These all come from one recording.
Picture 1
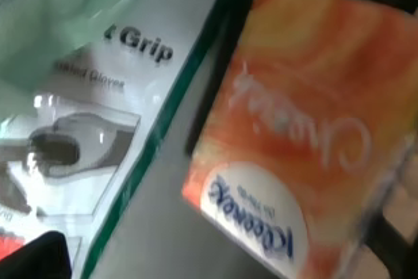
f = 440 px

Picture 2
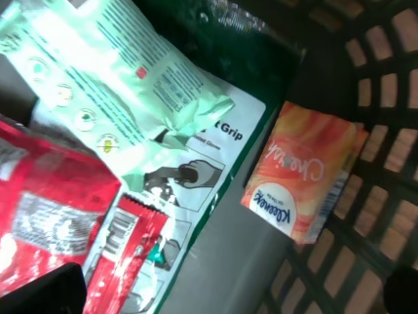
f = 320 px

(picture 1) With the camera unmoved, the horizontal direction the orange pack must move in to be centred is left.
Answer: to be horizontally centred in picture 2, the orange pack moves left.
